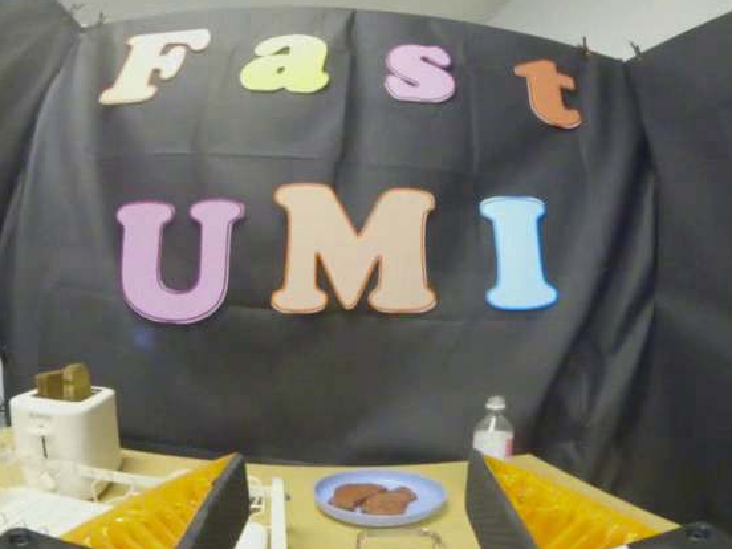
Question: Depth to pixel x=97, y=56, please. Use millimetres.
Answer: 976 mm

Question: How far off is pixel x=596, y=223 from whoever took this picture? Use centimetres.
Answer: 100.1 cm

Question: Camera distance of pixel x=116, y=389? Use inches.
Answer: 31.7 in

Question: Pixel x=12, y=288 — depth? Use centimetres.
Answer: 78.6 cm

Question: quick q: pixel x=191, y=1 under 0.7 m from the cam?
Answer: No

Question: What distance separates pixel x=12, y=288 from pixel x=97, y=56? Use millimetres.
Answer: 826 mm

